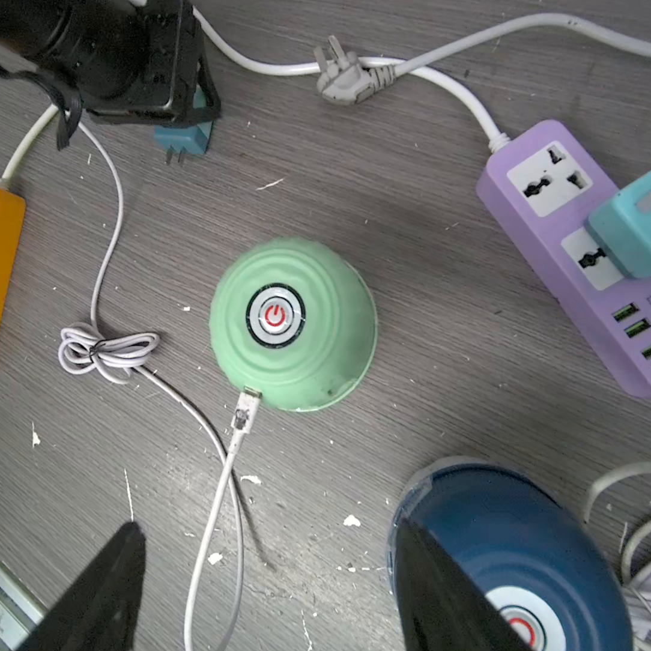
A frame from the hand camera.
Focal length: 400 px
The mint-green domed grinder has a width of 3 inches.
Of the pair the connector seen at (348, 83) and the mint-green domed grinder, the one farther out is the connector.
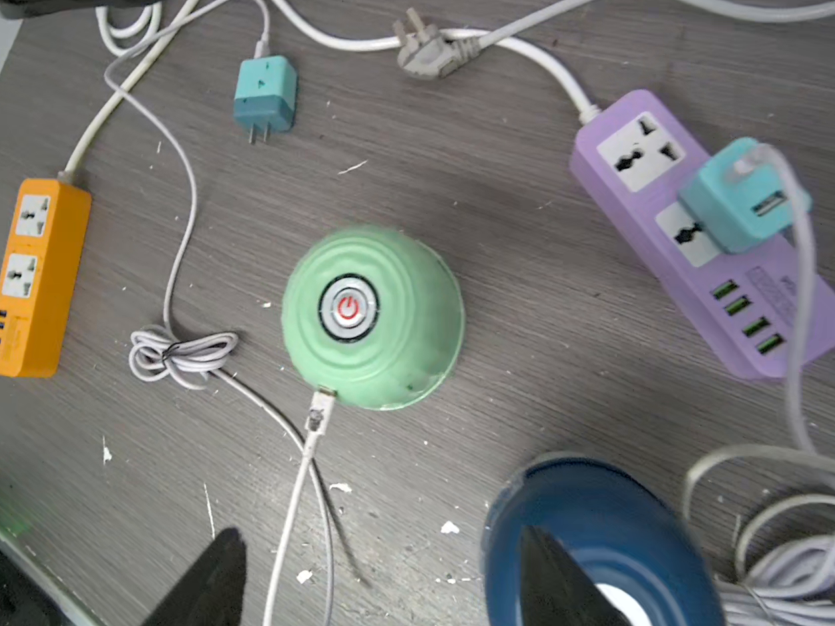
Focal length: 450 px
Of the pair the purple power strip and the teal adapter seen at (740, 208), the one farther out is the purple power strip.
